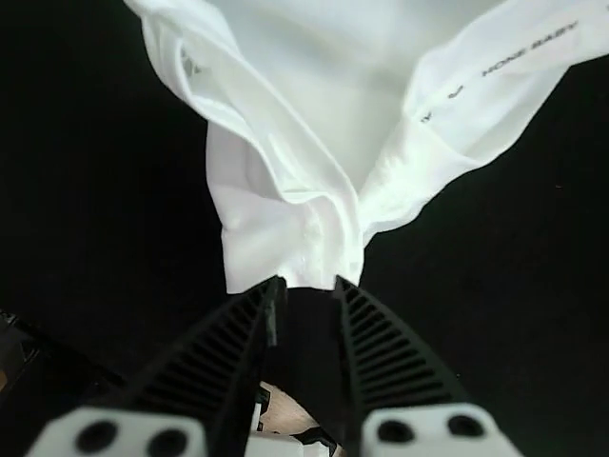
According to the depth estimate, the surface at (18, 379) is 8 inches from the camera.
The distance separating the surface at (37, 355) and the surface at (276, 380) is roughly 5 inches.
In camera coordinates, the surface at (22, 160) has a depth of 7 inches.
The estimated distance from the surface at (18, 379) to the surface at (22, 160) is 4 inches.
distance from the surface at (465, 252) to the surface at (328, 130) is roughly 3 inches
